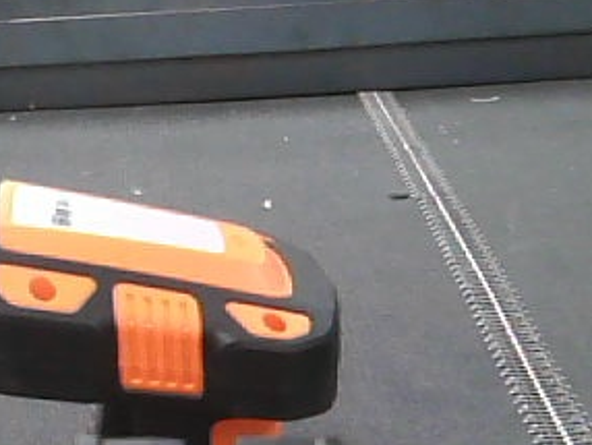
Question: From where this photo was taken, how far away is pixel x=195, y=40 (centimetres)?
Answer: Depth: 85.7 centimetres.

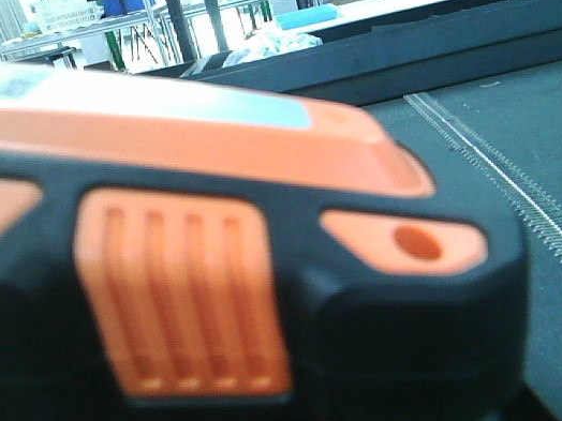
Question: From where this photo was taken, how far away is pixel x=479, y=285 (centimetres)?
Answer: Depth: 6.0 centimetres.

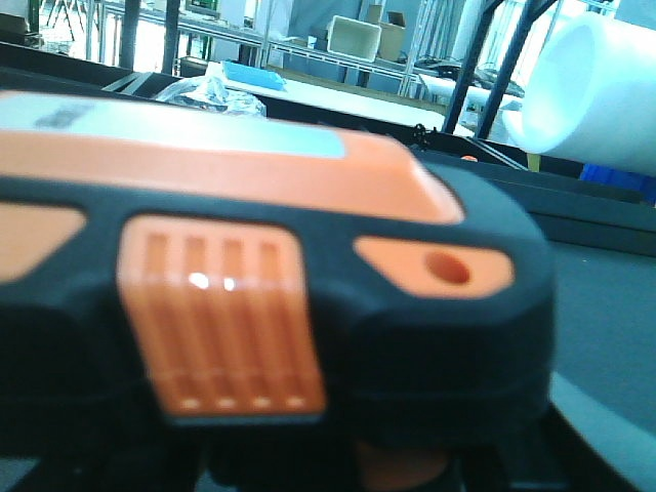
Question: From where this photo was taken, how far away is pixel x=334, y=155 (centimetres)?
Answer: Depth: 7.6 centimetres.

